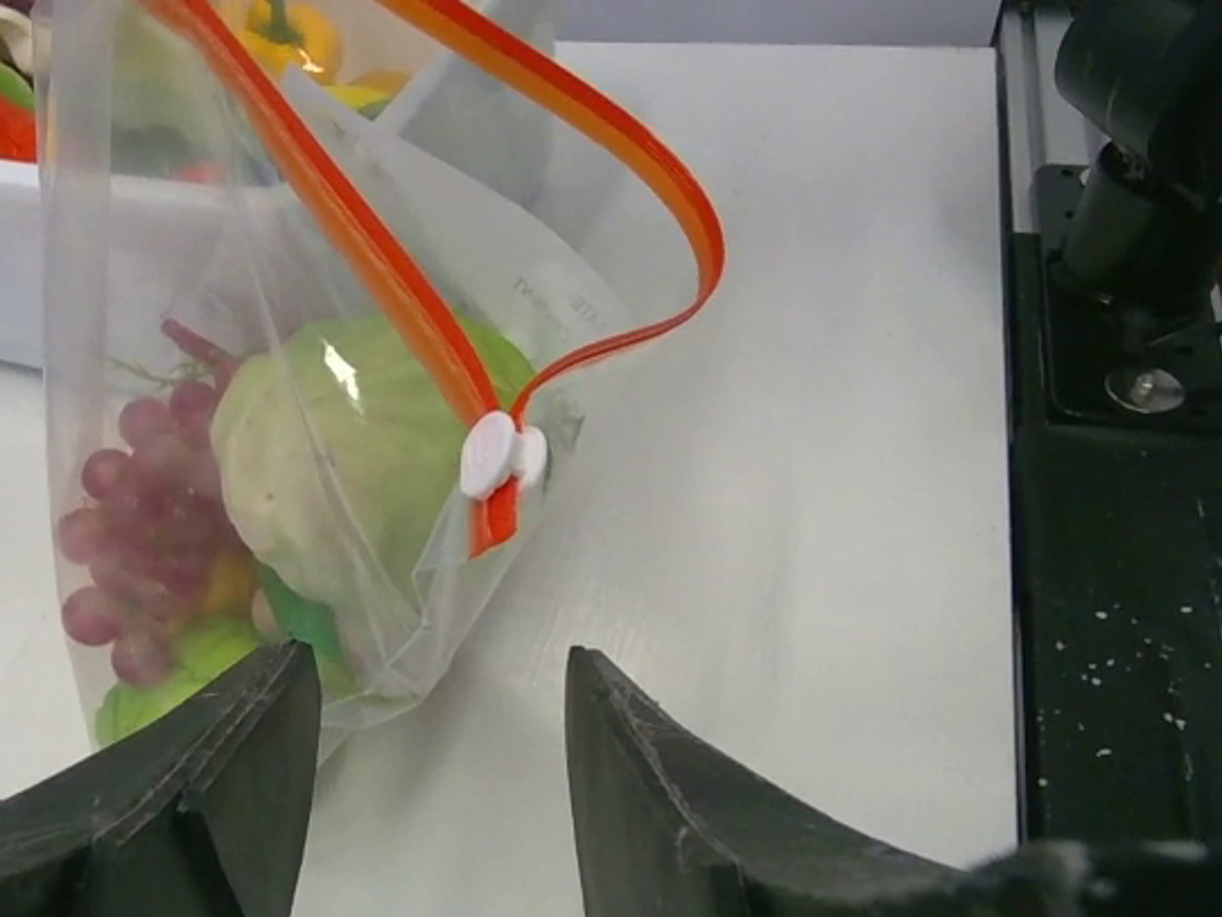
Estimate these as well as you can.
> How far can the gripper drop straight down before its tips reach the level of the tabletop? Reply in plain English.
I'd estimate 19.7 cm.
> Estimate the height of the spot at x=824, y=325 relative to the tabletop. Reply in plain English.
It's 0.0 cm up.
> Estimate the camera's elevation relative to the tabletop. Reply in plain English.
The camera is at 32.2 cm.
